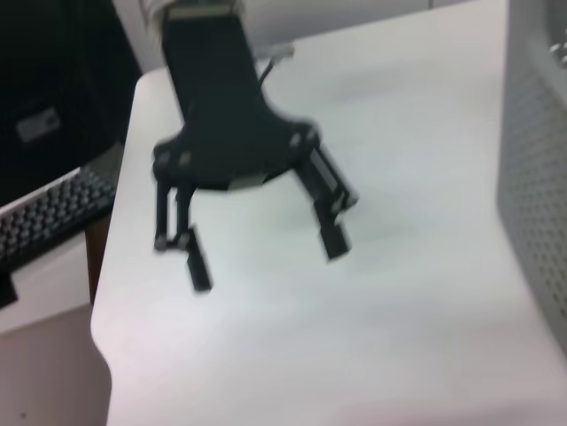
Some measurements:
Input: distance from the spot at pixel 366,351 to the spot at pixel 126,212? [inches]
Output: Somewhere around 10.0 inches.
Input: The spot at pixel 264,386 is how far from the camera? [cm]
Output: It's about 32.6 centimetres away.
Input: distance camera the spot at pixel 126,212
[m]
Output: Estimated at 0.474 metres.
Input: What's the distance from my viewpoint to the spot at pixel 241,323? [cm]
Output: Roughly 36.3 centimetres from the viewpoint.
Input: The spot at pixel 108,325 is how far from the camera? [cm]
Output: Roughly 38.4 centimetres from the viewpoint.
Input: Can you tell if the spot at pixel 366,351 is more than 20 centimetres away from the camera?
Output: Yes
